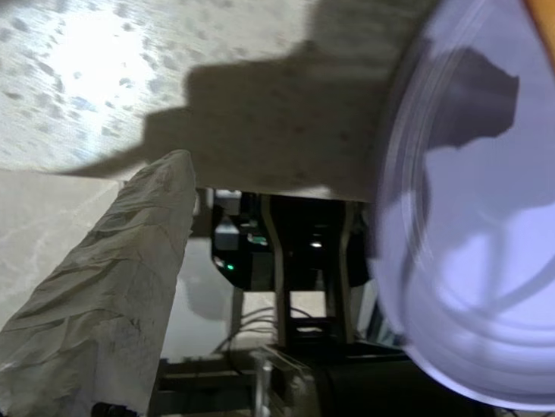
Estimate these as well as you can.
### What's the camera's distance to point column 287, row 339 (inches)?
30.2

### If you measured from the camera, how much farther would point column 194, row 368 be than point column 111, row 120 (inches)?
41.9

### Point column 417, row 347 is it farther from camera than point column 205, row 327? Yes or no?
no

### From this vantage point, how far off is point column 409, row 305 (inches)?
6.1

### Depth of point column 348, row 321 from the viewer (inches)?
31.4

